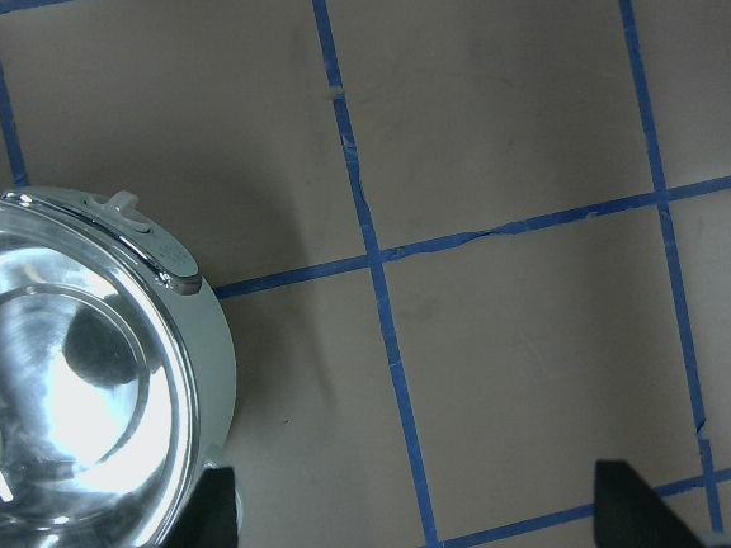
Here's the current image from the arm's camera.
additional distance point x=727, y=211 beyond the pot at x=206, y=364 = 5 inches.
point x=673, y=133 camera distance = 18 inches.
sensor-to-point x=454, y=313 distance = 18 inches.
